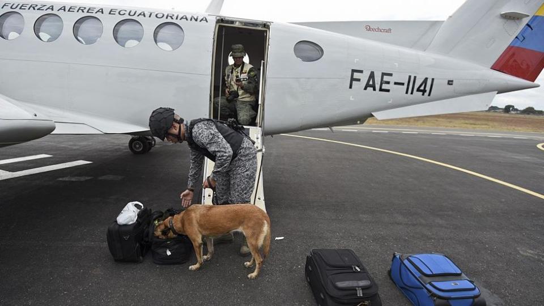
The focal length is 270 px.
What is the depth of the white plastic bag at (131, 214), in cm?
331.8
